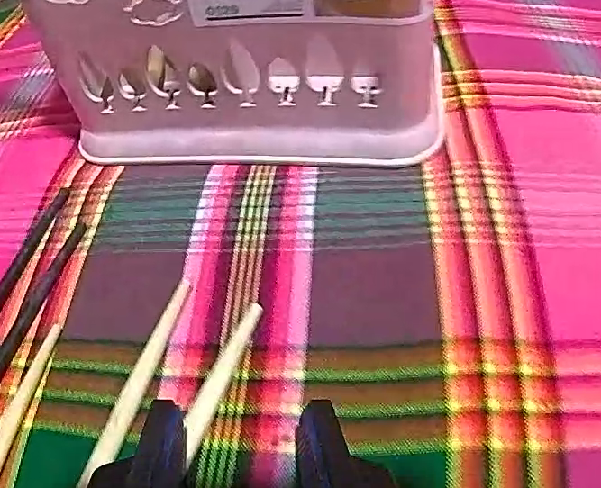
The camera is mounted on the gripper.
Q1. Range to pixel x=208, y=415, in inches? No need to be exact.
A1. about 5 inches

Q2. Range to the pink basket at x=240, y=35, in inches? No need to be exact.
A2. about 6 inches

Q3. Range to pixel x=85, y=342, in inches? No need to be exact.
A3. about 6 inches

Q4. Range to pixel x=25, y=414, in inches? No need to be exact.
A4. about 6 inches

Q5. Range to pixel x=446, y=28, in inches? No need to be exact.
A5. about 10 inches

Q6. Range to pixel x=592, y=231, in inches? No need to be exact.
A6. about 6 inches

